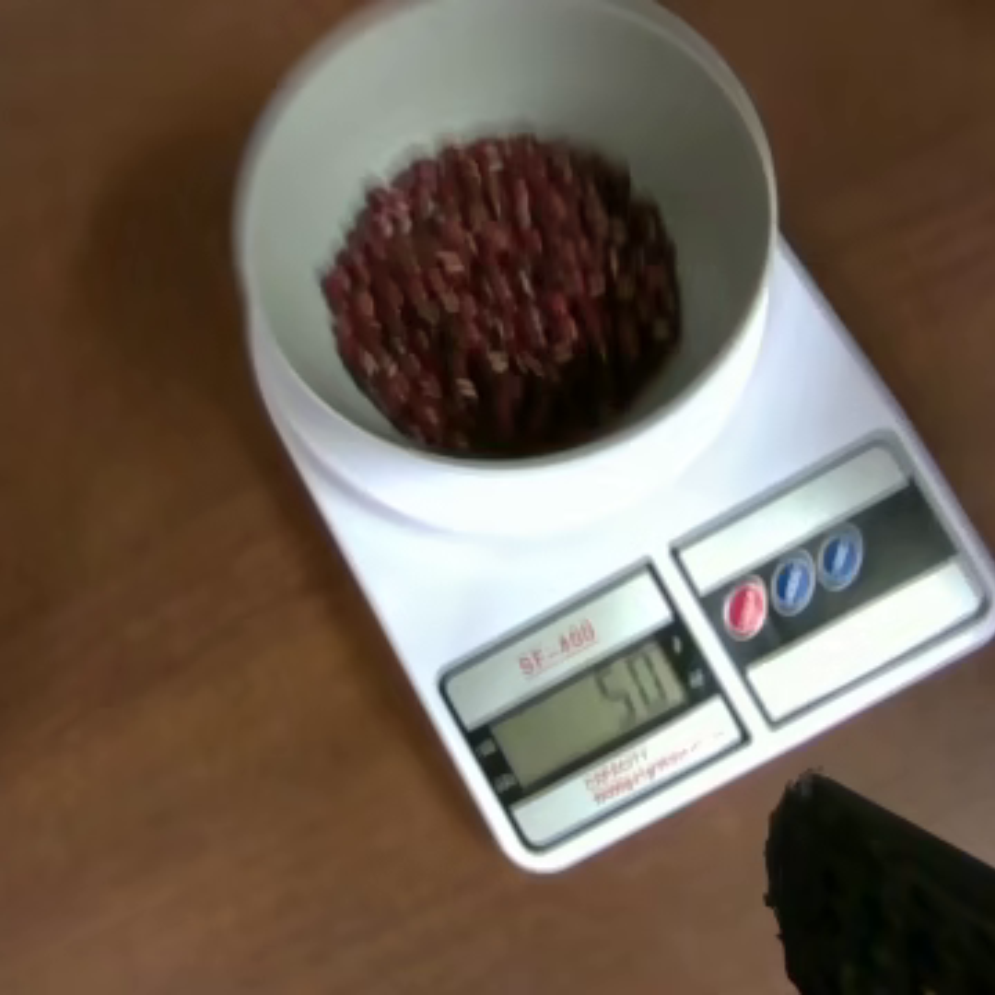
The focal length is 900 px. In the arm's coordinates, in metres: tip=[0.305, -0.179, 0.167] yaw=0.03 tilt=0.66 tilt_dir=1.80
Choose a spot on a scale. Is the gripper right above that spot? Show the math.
Scale: at (637, 648)
Going straight down, the gripper lands at: (452, 731)
Gap right in the picture ≈ 0.050 m
Gap up in the picture ≈ 0.023 m
Picture right, in the arm's axes = (cos(yaw), sin(yaw)) = (cos(0.03), sin(0.03)) = (1.000, 0.030)
Picture up, in the arm's axes = (-sin(yaw), cos(yaw)) = (-0.030, 1.000)
Move = gap right * picture right + gap up * picture up = 0.050 * (1.000, 0.030) + 0.023 * (-0.030, 1.000) = (0.049, 0.025) m
Goal = tip + move = (0.305, -0.179) + (0.049, 0.025) = (0.354, -0.154) m
Distance to move = sqrt(0.049^2 + 0.025^2) = 0.055 m
Lined up (within 0.02 m)? 0.055 >= 0.02, so no
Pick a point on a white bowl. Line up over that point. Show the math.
White bowl: at (429, 73)
Going straight down, the gripper lands at: (452, 731)
Gap right in the picture ≈ -0.001 m
Gap up in the picture ≈ 0.166 m
Picture right, in the arm's axes = (cos(yaw), sin(yaw)) = (cos(0.03), sin(0.03)) = (1.000, 0.030)
Picture up, in the arm's axes = (-sin(yaw), cos(yaw)) = (-0.030, 1.000)
Move = gap right * picture right + gap up * picture up = -0.001 * (1.000, 0.030) + 0.166 * (-0.030, 1.000) = (-0.006, 0.166) m
Goal = tip + move = (0.305, -0.179) + (-0.006, 0.166) = (0.299, -0.013) m
Distance to move = sqrt((-0.006)^2 + 0.166^2) = 0.166 m
Lined up before moving (within 0.02 m)? 0.166 >= 0.02, so no
